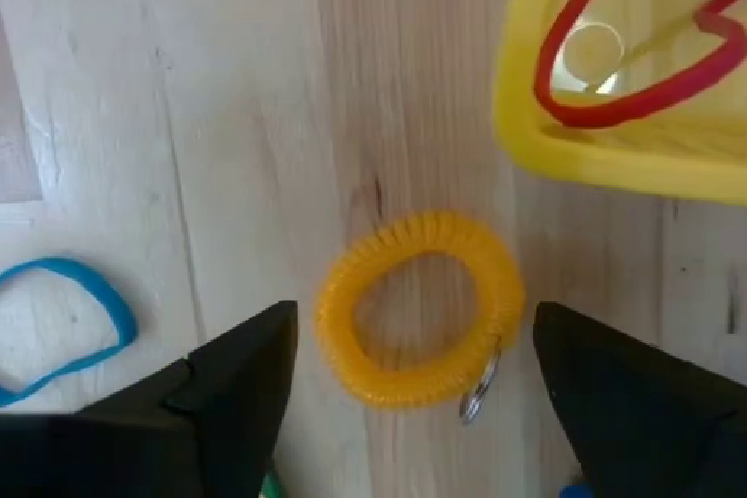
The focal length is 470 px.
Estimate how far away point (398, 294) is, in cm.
12.6
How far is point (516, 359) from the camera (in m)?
0.12
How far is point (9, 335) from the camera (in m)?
0.15
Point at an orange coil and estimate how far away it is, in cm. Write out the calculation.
Location: (424, 384)
Opposite edges: (330, 361), (513, 261)
Apparent size = √((513 - 330)² + (361 - 261)²) = 209 px
Physical size ≈ 5.5 cm
Distance = focal length × physical size / apparent size = 470 × 5.5 / 209 = 12.4 cm
